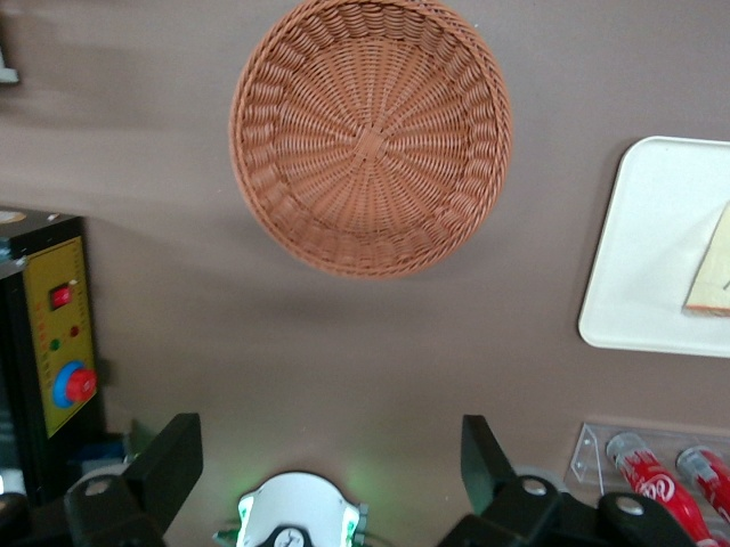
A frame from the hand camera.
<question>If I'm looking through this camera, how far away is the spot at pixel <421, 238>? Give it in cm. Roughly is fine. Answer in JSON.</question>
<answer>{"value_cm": 51}</answer>
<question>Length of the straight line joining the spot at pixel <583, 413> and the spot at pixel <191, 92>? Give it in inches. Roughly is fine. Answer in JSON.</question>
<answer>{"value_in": 26}</answer>
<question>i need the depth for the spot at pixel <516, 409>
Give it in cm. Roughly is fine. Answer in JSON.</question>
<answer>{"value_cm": 63}</answer>
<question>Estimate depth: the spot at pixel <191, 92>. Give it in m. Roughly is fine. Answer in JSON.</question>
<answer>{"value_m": 0.50}</answer>
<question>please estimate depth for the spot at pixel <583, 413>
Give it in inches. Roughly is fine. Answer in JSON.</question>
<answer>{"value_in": 25}</answer>
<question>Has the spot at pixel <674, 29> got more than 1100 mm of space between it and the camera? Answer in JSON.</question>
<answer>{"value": false}</answer>
